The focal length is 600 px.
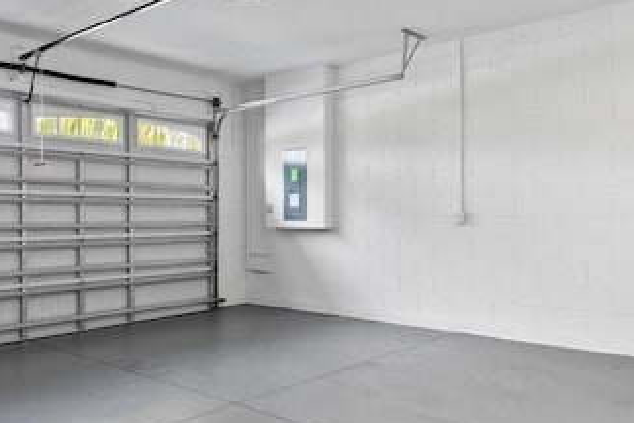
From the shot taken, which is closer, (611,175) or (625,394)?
(625,394)

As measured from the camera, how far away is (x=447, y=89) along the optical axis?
653cm

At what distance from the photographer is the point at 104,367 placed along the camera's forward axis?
4829 mm

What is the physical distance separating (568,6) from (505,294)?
9.01ft

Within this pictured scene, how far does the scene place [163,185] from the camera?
7141mm

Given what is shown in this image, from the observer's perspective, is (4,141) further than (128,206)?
No

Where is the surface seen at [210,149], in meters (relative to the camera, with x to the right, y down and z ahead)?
(-1.43, -0.81, 7.81)

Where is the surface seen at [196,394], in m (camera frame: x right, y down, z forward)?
(-0.85, 1.28, 4.08)

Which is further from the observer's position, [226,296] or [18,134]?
[226,296]

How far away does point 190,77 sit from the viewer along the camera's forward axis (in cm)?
763

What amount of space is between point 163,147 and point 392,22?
3.16m

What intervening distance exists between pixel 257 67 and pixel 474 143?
9.22ft

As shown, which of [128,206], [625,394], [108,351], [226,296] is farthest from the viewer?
[226,296]

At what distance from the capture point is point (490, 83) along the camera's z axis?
624 centimetres

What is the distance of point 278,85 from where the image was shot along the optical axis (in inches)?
303

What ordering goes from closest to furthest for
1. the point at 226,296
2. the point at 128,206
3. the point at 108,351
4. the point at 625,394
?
1. the point at 625,394
2. the point at 108,351
3. the point at 128,206
4. the point at 226,296

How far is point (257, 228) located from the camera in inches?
323

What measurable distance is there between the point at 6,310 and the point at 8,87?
224cm

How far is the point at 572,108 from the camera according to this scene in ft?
18.8

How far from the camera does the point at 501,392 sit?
14.0 feet

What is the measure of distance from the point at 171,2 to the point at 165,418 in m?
3.38

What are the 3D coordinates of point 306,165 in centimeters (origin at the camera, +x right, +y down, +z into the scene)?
(-15, -57, 745)

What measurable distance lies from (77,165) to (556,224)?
4957 mm
